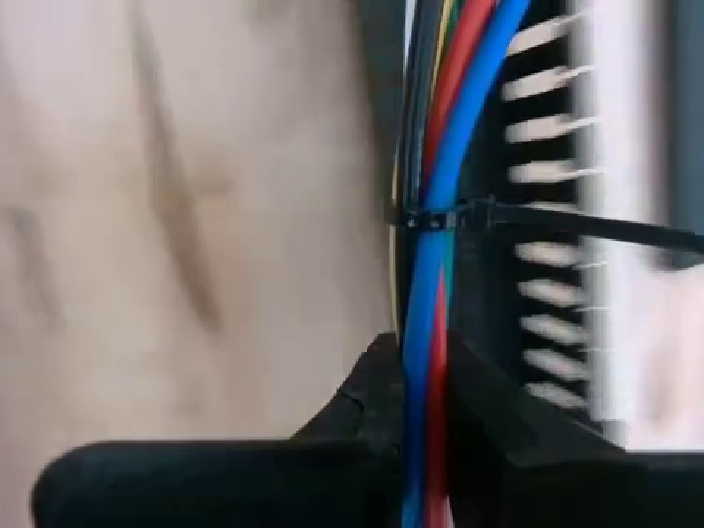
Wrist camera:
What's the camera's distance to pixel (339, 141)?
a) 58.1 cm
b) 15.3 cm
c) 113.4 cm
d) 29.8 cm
b
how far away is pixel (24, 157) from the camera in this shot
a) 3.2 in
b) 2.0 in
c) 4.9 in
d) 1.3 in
c
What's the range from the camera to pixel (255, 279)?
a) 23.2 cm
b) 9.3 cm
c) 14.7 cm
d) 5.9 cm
c
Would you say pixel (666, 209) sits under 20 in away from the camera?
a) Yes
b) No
a
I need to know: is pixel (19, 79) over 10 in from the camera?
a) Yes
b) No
b
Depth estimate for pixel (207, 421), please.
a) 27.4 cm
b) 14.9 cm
b
